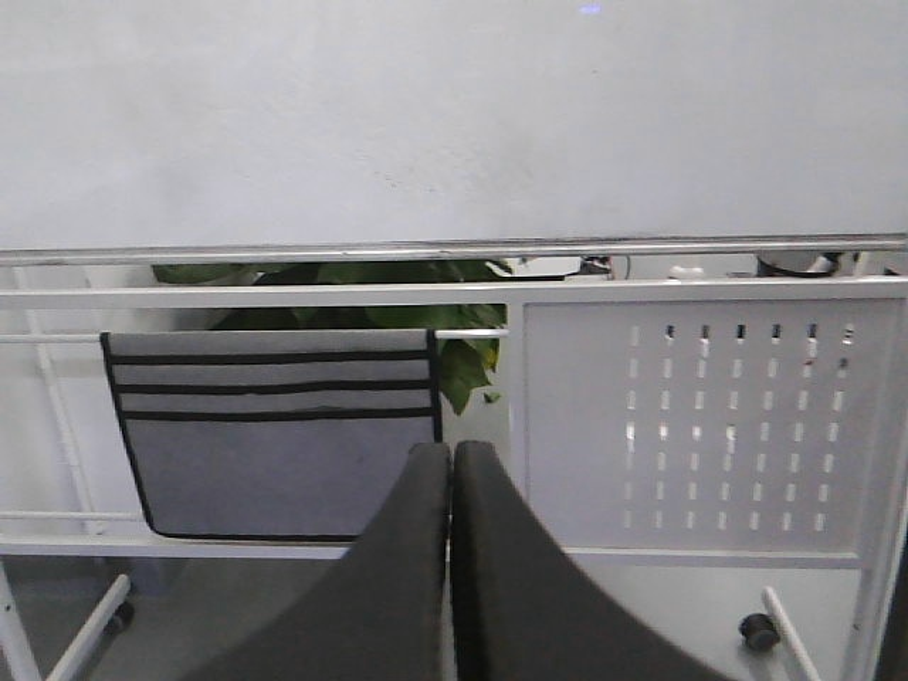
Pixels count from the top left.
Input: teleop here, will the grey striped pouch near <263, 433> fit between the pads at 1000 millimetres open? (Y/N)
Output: Y
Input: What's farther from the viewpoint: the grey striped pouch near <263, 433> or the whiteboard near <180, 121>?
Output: grey striped pouch
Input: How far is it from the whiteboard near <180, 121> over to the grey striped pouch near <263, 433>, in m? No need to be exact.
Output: 0.38
